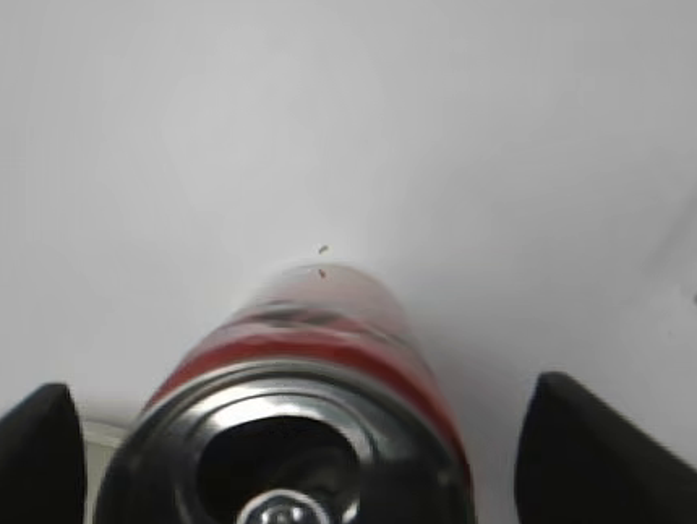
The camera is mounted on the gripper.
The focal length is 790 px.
1. In three-dimensional space, how far apart are point (x=39, y=406) and point (x=524, y=497), in cm? No need to be exact.
7 centimetres
2. Which has the larger distance to the camera, point (x=482, y=115) or point (x=454, y=482)?
point (x=482, y=115)
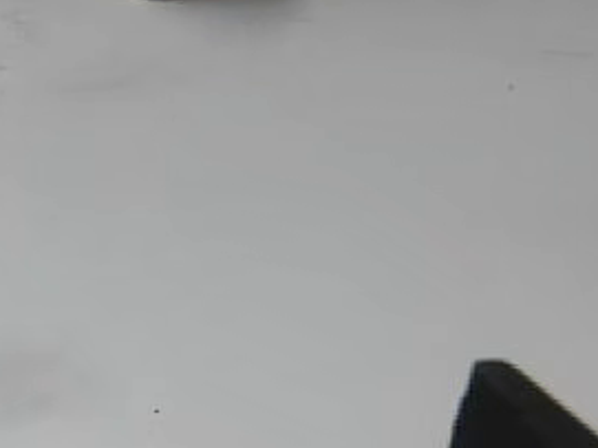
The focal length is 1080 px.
3. In three-dimensional space, how far apart are point (x=378, y=230) and point (x=530, y=89), in cm? No need to be exact.
10 centimetres
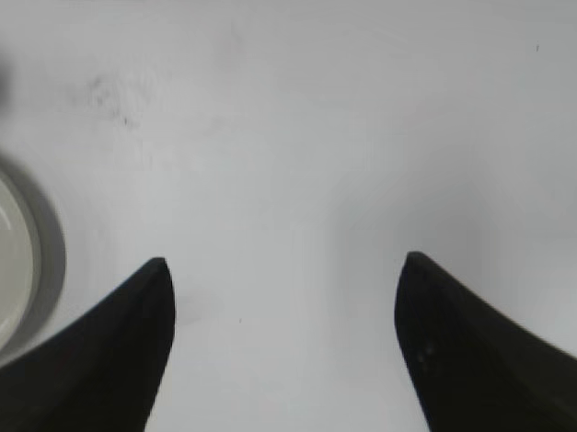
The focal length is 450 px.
4. In three-dimensional space, how far apart are point (x=352, y=75) and point (x=426, y=177), in cm? No need to be exact.
10 centimetres
